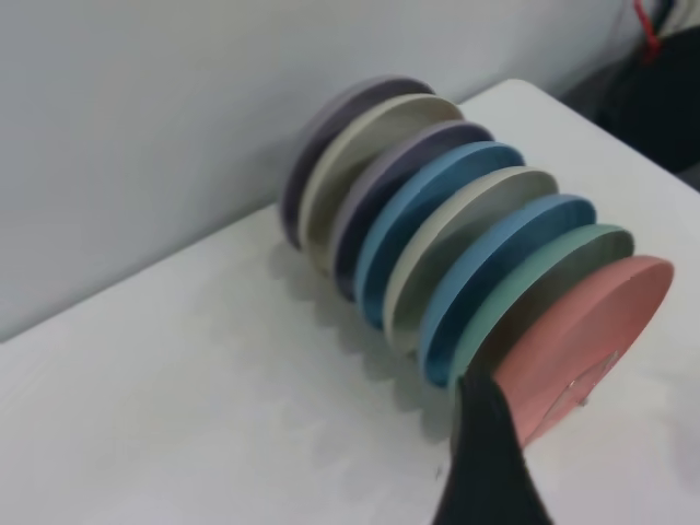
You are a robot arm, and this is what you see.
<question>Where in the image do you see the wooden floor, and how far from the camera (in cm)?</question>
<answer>no wooden floor in view</answer>
<question>What's the distance between pixel (x=426, y=162) and pixel (x=72, y=304)?</question>
<answer>roughly 35.9 centimeters</answer>
<question>Depth of the pink plate from the viewer?</question>
<answer>roughly 46.5 centimeters</answer>
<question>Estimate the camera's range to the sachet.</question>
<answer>not in this picture</answer>
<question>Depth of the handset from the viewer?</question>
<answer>not in the image</answer>
